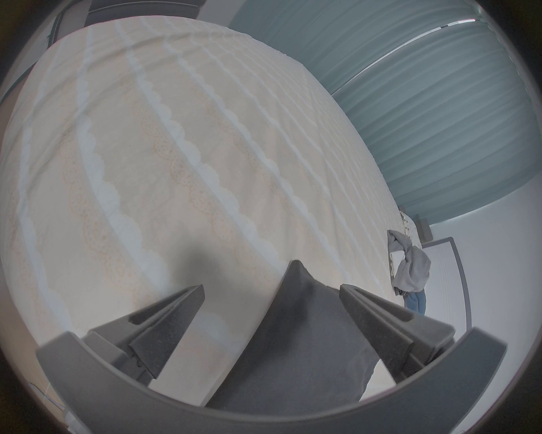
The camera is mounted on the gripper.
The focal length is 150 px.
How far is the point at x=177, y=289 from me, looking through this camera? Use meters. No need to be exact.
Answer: 0.08 meters
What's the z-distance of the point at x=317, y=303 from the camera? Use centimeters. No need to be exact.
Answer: 13 centimeters
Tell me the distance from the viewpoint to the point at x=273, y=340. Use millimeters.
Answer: 96 millimeters
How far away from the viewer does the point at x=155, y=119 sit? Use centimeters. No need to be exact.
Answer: 10 centimeters
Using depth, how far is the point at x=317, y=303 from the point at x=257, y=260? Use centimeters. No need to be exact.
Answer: 8 centimeters
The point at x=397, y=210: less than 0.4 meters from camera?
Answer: no
